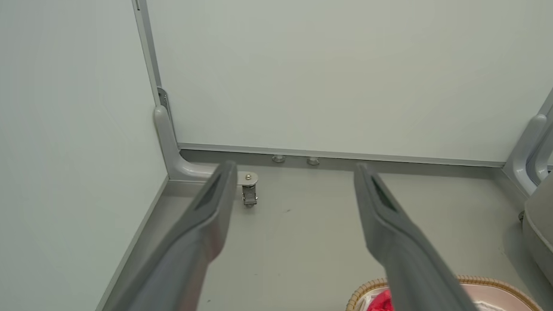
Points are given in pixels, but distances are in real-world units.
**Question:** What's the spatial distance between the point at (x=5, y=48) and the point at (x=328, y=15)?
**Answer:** Just about 19.1 in.

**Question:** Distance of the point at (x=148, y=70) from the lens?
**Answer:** About 20.2 in.

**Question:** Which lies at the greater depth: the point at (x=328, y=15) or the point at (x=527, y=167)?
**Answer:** My answer is the point at (x=527, y=167).

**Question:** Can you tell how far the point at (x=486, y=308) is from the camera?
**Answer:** Close to 16.3 in.

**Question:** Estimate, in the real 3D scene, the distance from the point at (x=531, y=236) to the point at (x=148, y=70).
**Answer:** Close to 30.7 in.

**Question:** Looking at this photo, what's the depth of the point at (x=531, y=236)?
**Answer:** Close to 21.0 in.

